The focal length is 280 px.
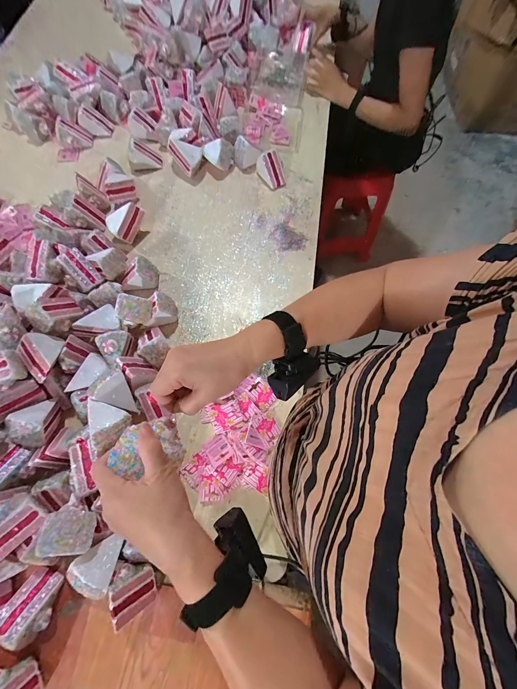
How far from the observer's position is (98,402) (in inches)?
19.42

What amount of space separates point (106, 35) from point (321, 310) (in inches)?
55.88

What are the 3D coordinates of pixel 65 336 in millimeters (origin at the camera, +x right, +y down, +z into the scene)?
(-386, -13, 562)

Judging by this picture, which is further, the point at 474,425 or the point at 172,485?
the point at 172,485

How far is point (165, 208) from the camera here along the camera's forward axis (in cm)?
76.7

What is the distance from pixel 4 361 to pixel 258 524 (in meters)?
0.522

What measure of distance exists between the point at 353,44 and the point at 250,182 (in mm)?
738

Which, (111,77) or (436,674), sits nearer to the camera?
(436,674)

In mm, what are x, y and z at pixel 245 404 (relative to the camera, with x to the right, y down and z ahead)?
(-27, 124, 571)

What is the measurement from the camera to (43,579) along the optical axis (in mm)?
440

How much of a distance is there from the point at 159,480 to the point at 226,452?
0.885ft

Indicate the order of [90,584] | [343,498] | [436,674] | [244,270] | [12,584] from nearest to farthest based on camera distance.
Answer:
[436,674] < [343,498] < [90,584] < [12,584] < [244,270]

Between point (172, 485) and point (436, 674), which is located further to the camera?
point (172, 485)

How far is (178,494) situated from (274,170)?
787 mm

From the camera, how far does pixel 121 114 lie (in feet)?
2.814

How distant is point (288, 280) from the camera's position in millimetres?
683

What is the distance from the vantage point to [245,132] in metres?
0.859

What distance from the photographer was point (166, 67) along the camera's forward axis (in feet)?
2.841

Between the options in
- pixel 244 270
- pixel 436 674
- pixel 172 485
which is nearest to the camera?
pixel 436 674

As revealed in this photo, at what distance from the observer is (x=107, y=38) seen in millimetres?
1031

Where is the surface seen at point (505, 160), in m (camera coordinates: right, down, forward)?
(1.593, -1.177, 1.838)

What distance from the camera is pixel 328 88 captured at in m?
0.883

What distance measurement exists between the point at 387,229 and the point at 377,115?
0.883 m
